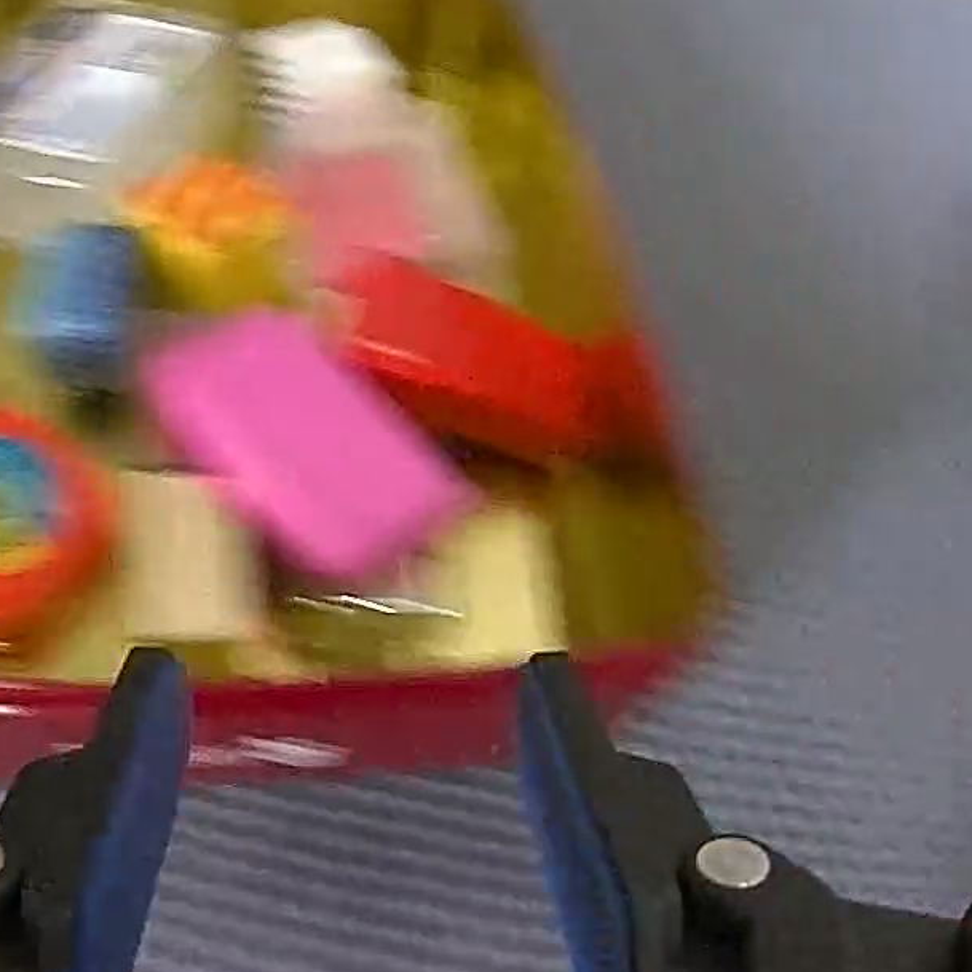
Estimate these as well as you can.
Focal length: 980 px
Where in the image do you see a red block, and how far from the camera (in millimeters)?
(478, 347), 212 millimetres
Find a pink block and give the pixel.
(302, 450)
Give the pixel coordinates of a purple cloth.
can't see any purple cloth
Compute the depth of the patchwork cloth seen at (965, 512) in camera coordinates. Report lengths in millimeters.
not in the image
